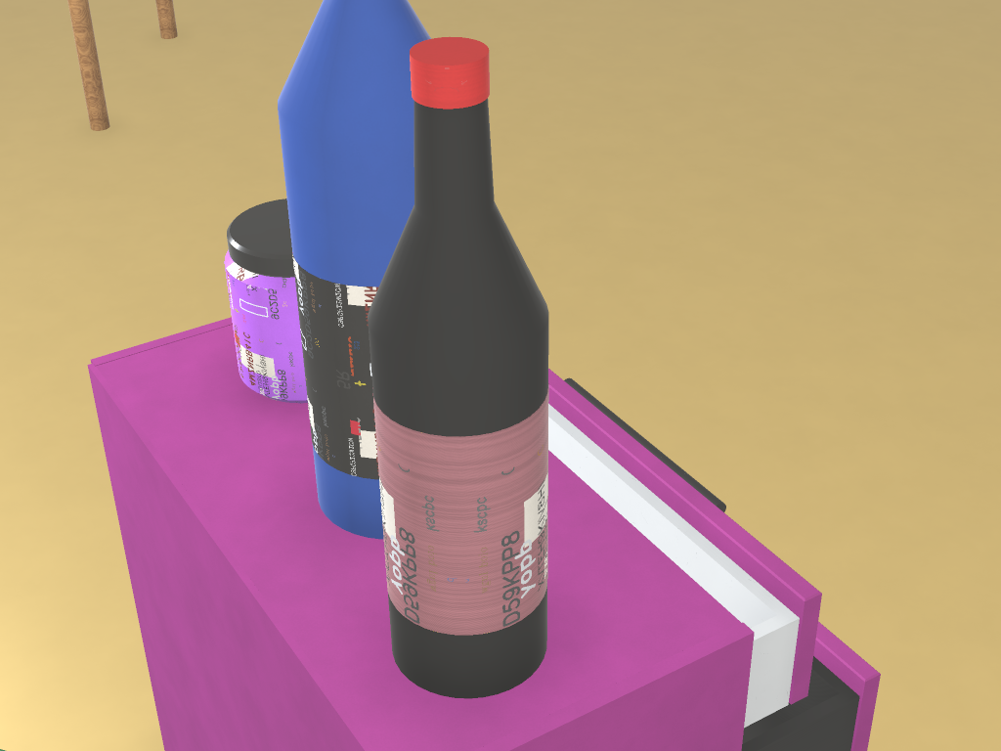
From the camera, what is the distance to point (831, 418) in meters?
1.495

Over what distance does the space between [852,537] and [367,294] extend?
2.521 feet

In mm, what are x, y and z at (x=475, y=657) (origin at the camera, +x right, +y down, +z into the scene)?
(-11, 129, 668)

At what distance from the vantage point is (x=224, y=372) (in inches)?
36.25

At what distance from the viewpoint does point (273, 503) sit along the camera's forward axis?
808mm

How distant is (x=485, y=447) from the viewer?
605 mm

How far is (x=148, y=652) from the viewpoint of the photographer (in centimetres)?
105.5

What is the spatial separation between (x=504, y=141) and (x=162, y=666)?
3.985 feet

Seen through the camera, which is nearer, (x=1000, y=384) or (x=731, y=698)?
(x=731, y=698)

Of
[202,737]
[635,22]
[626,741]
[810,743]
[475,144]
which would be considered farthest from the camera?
[635,22]

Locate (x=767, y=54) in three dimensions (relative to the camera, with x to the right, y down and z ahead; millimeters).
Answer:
(431, -518, 2355)

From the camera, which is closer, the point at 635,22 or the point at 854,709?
the point at 854,709

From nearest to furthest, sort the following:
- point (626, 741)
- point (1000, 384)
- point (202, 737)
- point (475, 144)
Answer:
point (475, 144), point (626, 741), point (202, 737), point (1000, 384)

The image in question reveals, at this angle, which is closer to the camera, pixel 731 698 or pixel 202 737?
pixel 731 698

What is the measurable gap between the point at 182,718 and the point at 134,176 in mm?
1145

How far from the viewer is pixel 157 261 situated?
70.73 inches

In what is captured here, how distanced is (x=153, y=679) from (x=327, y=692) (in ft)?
1.393

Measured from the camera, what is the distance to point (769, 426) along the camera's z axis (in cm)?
148.4

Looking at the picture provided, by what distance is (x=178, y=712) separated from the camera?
1.023m

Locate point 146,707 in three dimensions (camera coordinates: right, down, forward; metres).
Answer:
(-0.284, 0.266, 1.170)

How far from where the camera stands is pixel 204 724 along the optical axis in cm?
95.4

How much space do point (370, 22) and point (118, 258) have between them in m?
1.227

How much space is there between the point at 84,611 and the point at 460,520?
2.434ft
